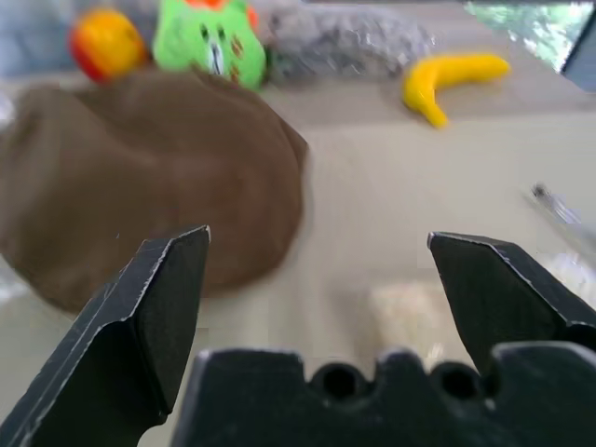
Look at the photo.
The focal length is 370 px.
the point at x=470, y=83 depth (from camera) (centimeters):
38.0
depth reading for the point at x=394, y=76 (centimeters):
37.6
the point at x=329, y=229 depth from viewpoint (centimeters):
22.9
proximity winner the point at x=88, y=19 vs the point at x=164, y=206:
point at x=164, y=206
